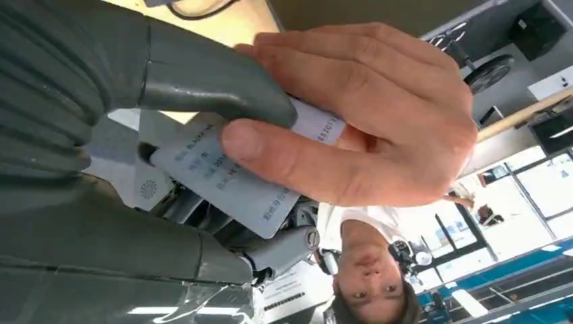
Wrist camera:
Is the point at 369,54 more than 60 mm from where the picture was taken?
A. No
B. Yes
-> B.
